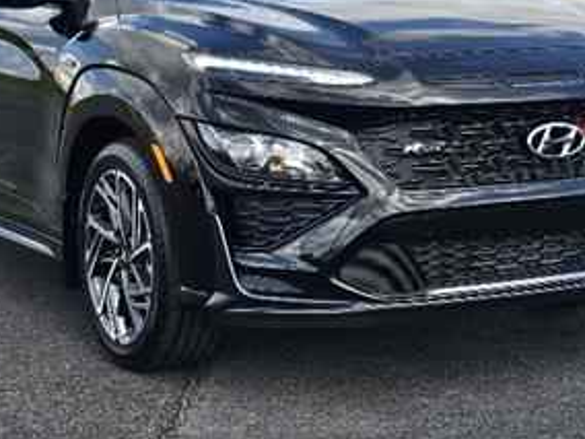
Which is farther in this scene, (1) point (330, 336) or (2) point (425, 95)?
(1) point (330, 336)

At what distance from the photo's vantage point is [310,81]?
14.7 ft

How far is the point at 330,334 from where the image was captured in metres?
5.54

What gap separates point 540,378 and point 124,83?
1588 millimetres

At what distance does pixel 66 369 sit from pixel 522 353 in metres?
1.49

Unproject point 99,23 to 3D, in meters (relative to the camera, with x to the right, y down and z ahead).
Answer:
(-0.65, -0.66, 5.26)

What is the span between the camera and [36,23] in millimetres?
5682

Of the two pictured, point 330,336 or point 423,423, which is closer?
point 423,423

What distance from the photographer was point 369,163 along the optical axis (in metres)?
4.44

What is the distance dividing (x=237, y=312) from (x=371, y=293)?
0.41m

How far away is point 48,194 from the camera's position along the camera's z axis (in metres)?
5.63

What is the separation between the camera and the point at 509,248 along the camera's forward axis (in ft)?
15.0

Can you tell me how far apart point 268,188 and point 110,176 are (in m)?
0.84

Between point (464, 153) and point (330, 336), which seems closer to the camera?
point (464, 153)

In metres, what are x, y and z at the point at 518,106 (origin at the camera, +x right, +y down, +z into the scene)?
(0.65, -0.33, 4.50)

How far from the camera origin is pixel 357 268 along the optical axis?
14.8ft

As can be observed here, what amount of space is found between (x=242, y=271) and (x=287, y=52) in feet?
2.14

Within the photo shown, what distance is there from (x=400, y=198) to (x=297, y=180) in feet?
0.98

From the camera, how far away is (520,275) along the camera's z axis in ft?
15.2

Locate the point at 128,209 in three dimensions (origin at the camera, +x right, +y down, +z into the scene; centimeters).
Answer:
(-53, -3, 506)

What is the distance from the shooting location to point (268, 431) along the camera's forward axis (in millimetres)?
4394
